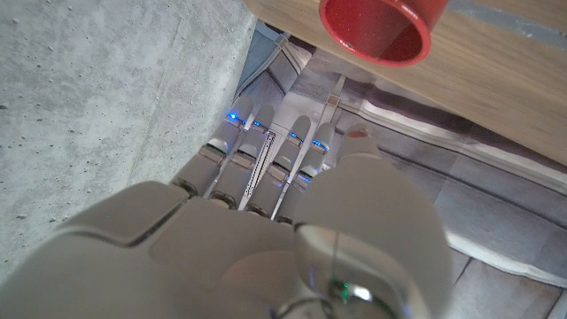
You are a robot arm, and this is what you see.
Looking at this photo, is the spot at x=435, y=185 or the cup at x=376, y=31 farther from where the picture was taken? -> The spot at x=435, y=185.
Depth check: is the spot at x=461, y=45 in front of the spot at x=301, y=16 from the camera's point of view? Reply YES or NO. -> YES.
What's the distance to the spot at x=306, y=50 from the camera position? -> 19.1 inches.
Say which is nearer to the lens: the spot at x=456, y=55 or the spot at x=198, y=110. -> The spot at x=456, y=55.
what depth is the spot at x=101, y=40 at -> 11.3 inches.
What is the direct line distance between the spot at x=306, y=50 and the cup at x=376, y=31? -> 13.3 inches.
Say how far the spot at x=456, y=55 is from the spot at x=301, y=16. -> 10.5 inches.
